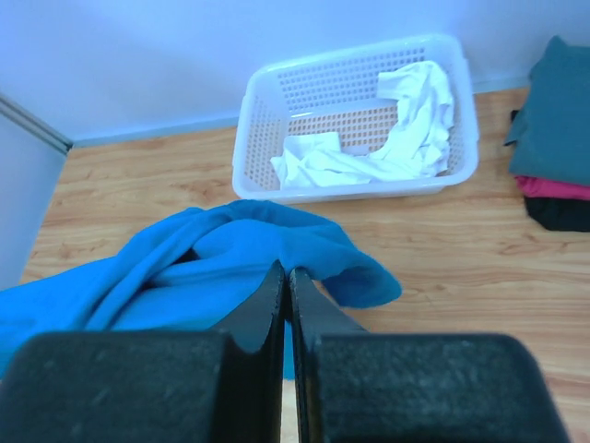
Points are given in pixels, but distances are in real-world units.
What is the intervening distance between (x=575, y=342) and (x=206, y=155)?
0.67 meters

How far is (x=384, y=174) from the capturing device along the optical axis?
533 millimetres

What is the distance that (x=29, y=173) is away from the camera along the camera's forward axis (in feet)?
2.76

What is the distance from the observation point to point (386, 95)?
2.020 feet

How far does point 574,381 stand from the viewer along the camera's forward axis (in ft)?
1.36

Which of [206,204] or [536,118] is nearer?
[536,118]

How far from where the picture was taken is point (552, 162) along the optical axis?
42.4 cm

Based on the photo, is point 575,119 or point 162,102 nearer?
point 575,119

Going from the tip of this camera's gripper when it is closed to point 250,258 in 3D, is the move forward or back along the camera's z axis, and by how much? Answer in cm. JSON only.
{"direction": "forward", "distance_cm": 1.9}

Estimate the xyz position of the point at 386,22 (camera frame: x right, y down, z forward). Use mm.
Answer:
(144, -295, 530)

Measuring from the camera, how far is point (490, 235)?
19.90 inches

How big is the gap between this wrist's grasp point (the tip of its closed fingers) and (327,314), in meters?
0.06

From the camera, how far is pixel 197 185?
71.1 centimetres

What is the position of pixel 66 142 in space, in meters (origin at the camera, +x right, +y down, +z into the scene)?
(-0.576, -0.199, 0.908)

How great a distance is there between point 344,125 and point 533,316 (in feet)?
1.35

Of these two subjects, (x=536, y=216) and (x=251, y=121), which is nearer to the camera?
(x=536, y=216)

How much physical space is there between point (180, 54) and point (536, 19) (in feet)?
1.83

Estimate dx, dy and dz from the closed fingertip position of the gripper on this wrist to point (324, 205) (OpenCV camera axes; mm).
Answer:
(57, -45, 458)

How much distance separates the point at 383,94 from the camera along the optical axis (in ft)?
2.02

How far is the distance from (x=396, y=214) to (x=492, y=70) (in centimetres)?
29.7

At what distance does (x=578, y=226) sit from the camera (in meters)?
0.46

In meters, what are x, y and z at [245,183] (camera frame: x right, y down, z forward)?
(-0.071, -0.057, 0.562)

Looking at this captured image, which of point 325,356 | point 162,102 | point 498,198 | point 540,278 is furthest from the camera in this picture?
point 162,102

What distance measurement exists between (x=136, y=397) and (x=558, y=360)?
54.2cm

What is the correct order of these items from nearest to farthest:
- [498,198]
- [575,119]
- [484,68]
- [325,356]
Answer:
[325,356]
[575,119]
[498,198]
[484,68]

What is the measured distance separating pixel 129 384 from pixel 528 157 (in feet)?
1.72

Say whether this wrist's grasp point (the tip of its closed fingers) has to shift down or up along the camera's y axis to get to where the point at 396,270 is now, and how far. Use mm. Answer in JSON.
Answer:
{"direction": "down", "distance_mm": 55}
